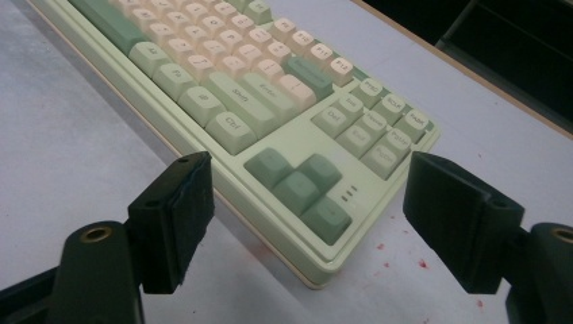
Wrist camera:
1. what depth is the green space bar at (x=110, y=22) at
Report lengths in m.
0.178 m or so.
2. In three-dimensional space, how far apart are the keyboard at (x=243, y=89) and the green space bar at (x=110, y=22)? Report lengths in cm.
Just about 9.3 cm.
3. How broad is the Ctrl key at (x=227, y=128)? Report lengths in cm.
I'd put it at 1.6 cm.
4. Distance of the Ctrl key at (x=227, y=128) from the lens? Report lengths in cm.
Its depth is about 15.1 cm.
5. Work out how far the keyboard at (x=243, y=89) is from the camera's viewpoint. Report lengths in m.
0.174 m, roughly.
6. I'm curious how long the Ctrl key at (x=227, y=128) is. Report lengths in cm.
About 2.3 cm.
